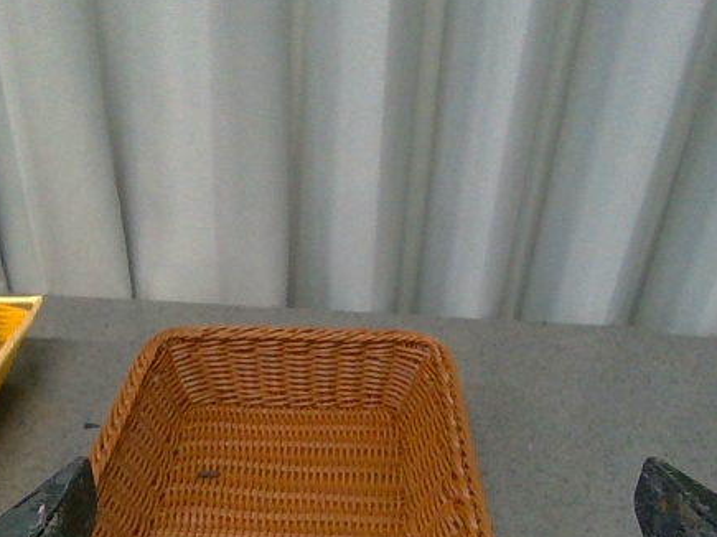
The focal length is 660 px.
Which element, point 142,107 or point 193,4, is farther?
point 142,107

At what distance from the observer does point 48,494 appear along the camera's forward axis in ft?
0.26

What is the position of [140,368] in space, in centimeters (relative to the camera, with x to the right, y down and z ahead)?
(-16.3, 7.5, 47.6)

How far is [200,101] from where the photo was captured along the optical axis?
0.60 m

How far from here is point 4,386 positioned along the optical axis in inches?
21.46

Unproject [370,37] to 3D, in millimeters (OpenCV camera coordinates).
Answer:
(8, -199, 588)

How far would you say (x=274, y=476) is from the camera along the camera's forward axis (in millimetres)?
454

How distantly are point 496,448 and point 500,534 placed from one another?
8.9 cm

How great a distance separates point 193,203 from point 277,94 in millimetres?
136

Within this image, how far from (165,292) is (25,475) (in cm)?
28.7

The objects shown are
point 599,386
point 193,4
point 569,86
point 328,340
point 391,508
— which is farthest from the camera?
point 569,86

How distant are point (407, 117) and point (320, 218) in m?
0.13

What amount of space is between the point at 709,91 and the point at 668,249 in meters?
0.16

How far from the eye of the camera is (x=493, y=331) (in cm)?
68.8

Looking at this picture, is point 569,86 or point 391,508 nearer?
point 391,508

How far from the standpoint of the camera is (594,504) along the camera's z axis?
1.526ft

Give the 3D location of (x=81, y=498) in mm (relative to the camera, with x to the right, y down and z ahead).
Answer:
(-39, 32, 87)

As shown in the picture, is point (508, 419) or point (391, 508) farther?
point (508, 419)

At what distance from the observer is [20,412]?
1.689 feet

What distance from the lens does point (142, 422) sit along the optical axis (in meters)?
0.45

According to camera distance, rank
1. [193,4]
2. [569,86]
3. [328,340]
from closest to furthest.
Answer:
1. [328,340]
2. [193,4]
3. [569,86]

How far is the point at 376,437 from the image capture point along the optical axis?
0.50m

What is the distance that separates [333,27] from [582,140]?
0.851 feet
